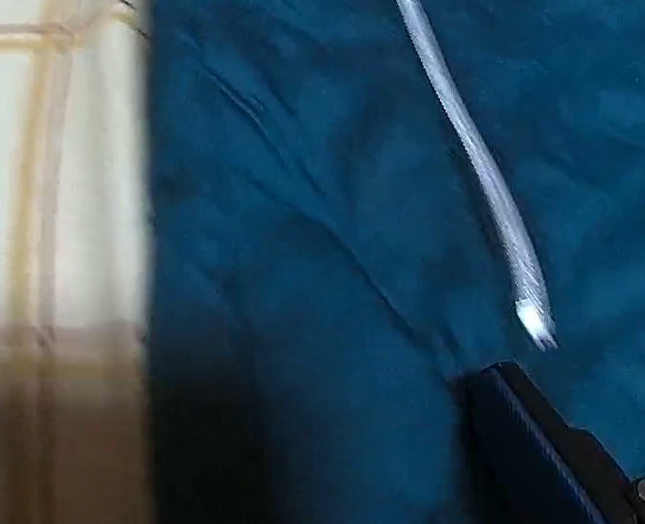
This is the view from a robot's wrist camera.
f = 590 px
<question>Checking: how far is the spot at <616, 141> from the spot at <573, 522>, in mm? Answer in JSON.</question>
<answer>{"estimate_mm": 133}</answer>
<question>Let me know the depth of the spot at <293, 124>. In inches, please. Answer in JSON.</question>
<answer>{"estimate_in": 5.3}</answer>
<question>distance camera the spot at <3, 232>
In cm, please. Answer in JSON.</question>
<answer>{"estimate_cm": 12.4}</answer>
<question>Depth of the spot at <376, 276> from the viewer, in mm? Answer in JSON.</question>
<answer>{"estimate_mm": 121}</answer>
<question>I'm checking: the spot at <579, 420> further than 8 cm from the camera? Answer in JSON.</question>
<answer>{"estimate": true}</answer>
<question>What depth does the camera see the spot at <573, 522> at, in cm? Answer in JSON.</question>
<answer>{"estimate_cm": 7.8}</answer>
